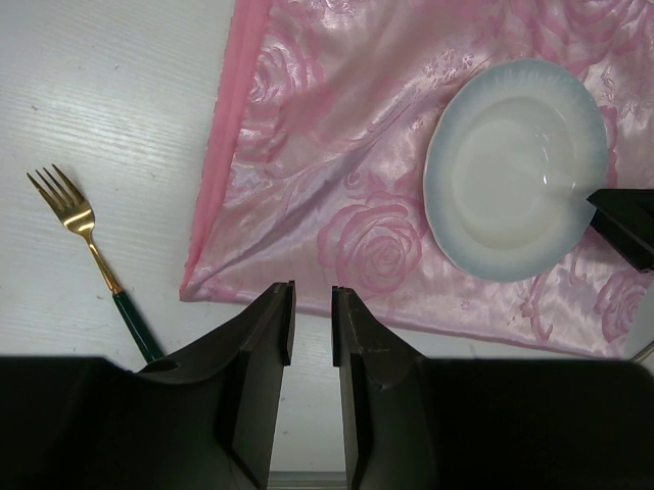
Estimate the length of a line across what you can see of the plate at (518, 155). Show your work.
Physical span ≈ 20.6 cm
Edge pixels: (476, 276), (553, 64)
Span in pixels = √((553 − 476)² + (276 − 64)²) = 226 px
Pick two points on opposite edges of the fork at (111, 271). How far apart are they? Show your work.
Physical span ≈ 17.2 cm
Edge pixels: (44, 167), (162, 351)
Span in pixels = √((162 − 44)² + (351 − 167)²) = 219 px
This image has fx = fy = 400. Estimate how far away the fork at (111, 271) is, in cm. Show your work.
Distance = focal length × physical span / span in pixels = 400 × 17.2 / 219 = 31.4 cm
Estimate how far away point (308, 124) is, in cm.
33.6
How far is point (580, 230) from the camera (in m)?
0.413
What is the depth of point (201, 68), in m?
0.312
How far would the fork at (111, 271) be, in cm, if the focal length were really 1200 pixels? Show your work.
Distance = focal length × physical span / span in pixels = 1200 × 17.2 / 219 = 94.2 cm
